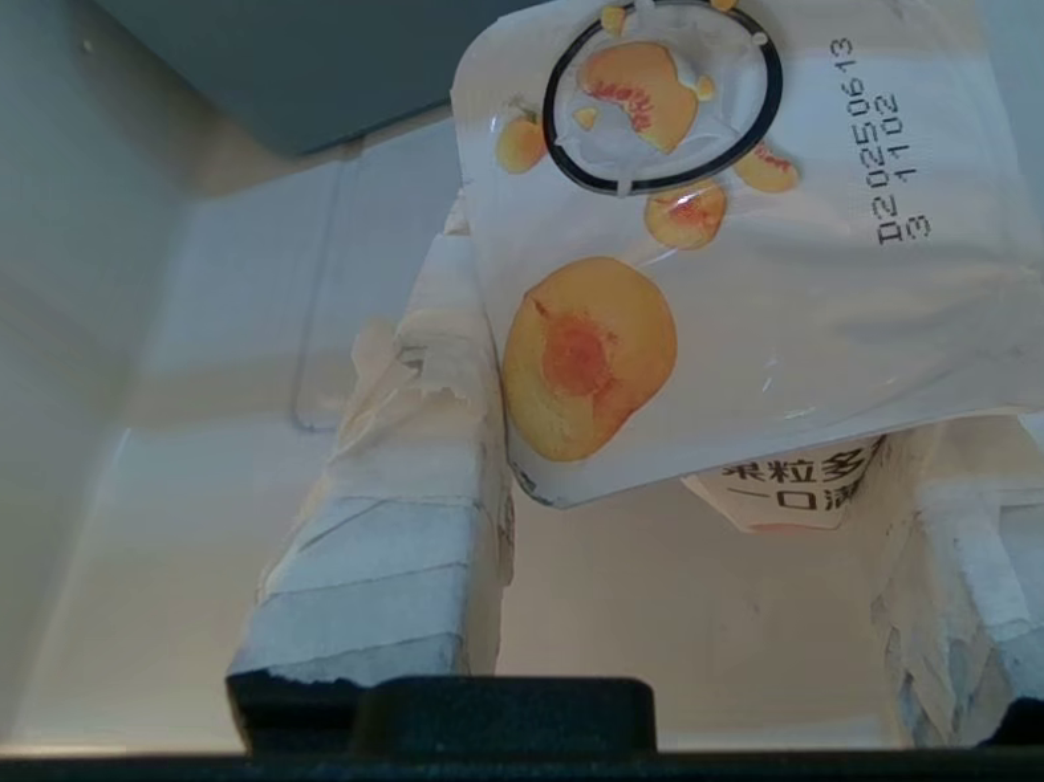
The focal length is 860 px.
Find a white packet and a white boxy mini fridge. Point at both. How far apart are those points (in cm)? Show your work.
White packet: at (760, 257), depth ≈ 9.3 cm
White boxy mini fridge: at (65, 288), depth ≈ 22.9 cm
Difference in the image plane ≈ 16.1 cm
Depth difference = 22.9 − 9.3 = 13.6 cm
Total distance = √(difference in the image plane² + depth difference²) = √(16.1² + 13.6²) = 21.1 cm
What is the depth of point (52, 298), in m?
0.23
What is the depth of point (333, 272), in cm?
25.2
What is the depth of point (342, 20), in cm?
23.5
